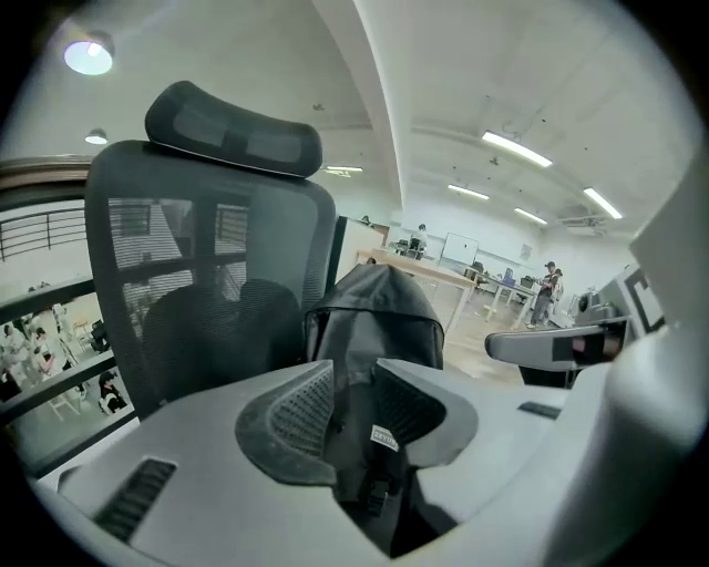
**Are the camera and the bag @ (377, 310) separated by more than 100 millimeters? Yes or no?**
yes

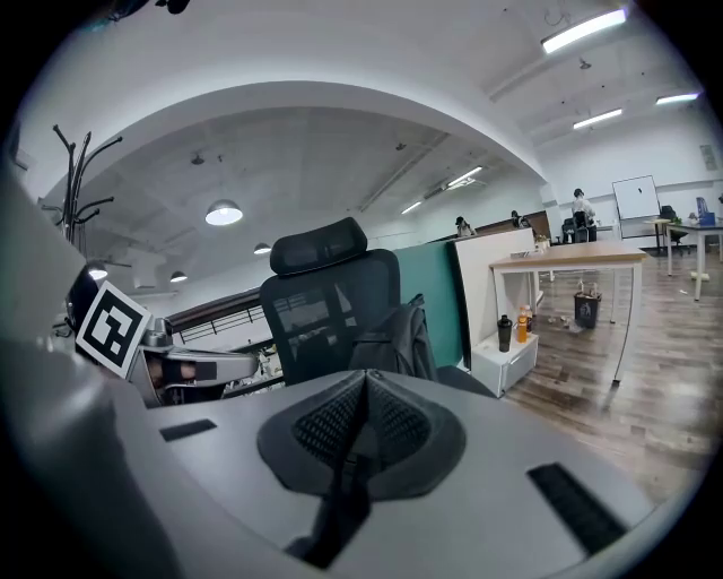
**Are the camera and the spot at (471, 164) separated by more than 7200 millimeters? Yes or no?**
no

